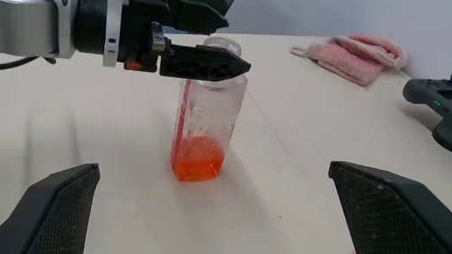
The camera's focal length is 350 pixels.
The true width of the bottle @ (212, 104) is 2.3 inches.
